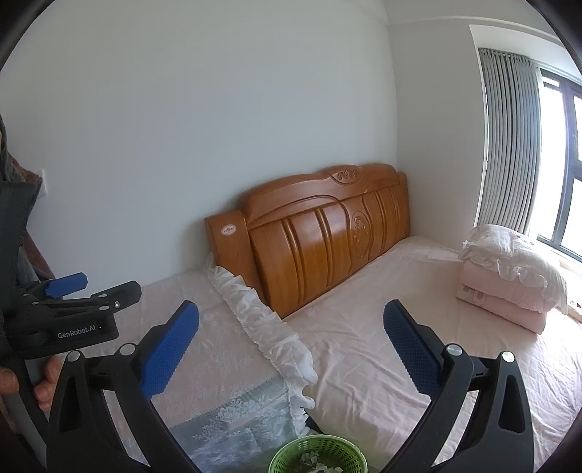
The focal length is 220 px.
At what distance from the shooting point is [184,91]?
0.62 meters

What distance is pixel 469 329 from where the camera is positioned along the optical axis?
2.430ft

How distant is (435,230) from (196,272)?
167.2 centimetres

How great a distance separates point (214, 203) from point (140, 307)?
0.48 m

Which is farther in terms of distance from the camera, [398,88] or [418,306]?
[398,88]

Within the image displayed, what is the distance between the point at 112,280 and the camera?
0.64 m

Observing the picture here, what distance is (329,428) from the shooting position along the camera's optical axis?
53.4 centimetres

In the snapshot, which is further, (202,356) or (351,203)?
(351,203)

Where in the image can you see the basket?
(318, 454)

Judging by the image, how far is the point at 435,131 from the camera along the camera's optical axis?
125.9 cm

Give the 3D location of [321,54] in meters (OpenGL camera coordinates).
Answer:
(0.165, 1.000, -0.892)

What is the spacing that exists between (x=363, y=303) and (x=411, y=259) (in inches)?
22.47

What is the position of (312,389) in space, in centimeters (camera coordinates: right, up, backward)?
(7.6, -52.0, -65.0)

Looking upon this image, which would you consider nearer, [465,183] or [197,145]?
[197,145]

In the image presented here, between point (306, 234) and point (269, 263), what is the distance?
219 mm

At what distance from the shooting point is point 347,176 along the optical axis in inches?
44.99

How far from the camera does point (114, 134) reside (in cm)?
52.0

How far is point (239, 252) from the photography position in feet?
2.73
